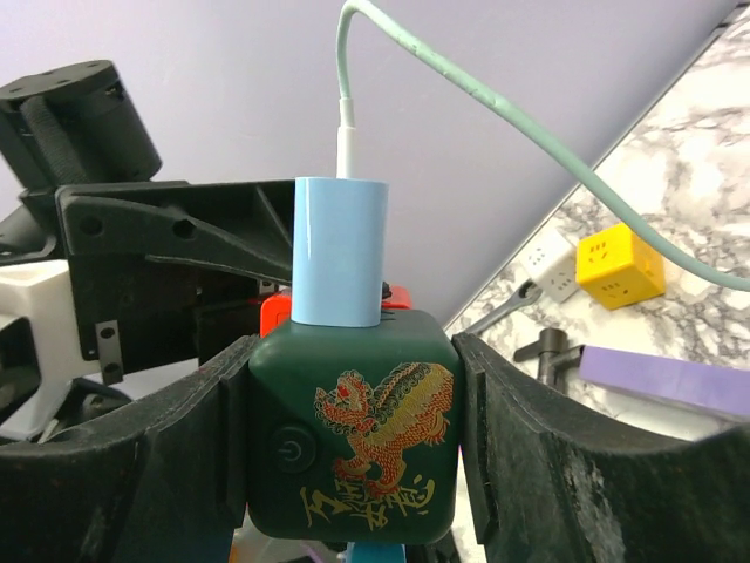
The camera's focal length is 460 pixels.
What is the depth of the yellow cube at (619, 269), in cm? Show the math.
True size ≈ 7.9 cm
Edge pixels: (606, 228), (630, 303)
Size in pixels = √((630 - 606)² + (303 - 228)²) = 79 px
Distance = focal length × true size / size in pixels = 460 × 7.9 / 79 = 46.0 cm
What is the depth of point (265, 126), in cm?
60.8
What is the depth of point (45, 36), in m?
0.531
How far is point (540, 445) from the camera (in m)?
0.067
